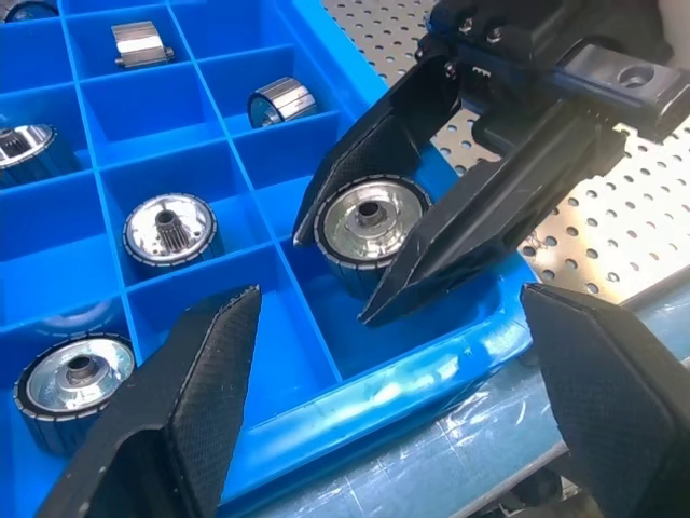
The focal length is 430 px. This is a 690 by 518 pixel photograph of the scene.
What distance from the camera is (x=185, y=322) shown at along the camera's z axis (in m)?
0.079

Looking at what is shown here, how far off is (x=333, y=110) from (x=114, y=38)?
0.405 feet

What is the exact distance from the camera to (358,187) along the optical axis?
156 mm

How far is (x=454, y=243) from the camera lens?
119 mm

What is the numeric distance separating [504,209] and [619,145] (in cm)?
4.6

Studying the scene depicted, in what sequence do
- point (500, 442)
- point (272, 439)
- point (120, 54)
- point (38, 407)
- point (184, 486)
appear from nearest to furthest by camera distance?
point (184, 486) → point (272, 439) → point (38, 407) → point (500, 442) → point (120, 54)

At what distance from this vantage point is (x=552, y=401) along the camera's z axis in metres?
0.089

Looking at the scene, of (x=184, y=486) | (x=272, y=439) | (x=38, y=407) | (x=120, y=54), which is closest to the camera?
(x=184, y=486)

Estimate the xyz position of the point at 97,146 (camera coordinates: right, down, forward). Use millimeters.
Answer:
(-108, -49, 184)

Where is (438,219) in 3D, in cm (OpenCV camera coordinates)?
(2.5, -1.1, 11.7)

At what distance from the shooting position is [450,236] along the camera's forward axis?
0.389ft

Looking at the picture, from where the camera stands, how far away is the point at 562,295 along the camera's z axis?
9.1 cm

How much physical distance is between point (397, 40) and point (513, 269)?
256 mm

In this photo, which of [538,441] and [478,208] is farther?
[538,441]

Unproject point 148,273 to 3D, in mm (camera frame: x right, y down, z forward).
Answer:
(-75, 6, 161)

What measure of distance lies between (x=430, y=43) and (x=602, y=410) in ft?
0.429

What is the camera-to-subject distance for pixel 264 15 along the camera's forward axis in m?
0.256

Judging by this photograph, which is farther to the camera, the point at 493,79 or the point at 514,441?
the point at 514,441

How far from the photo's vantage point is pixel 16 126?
7.55 inches

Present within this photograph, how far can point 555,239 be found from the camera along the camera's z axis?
22.7 cm

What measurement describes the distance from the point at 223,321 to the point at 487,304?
0.302ft

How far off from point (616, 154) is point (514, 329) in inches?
2.44

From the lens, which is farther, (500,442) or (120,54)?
(120,54)
